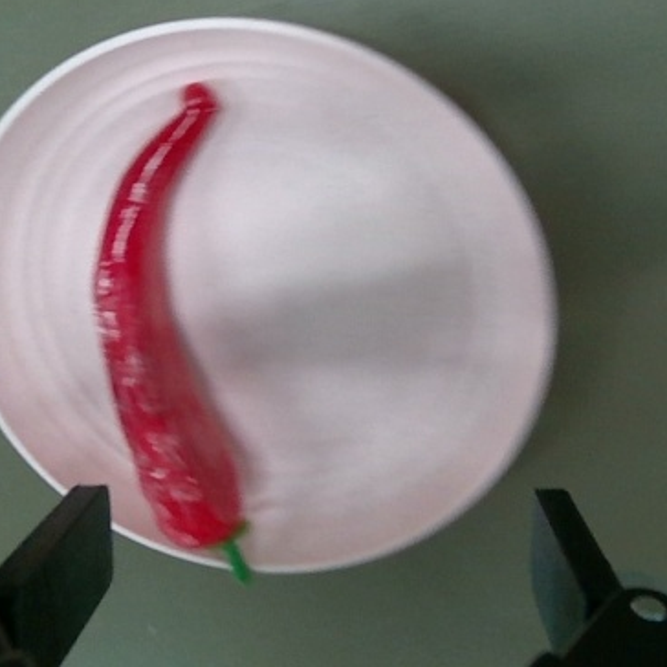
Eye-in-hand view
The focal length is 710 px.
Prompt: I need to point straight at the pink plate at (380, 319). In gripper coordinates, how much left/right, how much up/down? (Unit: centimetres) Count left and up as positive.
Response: -1.4, +2.5

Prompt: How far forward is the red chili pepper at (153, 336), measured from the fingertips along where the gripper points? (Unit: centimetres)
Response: 7.7

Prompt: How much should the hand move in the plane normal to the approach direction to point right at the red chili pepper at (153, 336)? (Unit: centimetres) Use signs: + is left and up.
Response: +6.2, +2.1

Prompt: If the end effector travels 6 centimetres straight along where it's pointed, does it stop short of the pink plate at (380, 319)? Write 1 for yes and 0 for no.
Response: 1

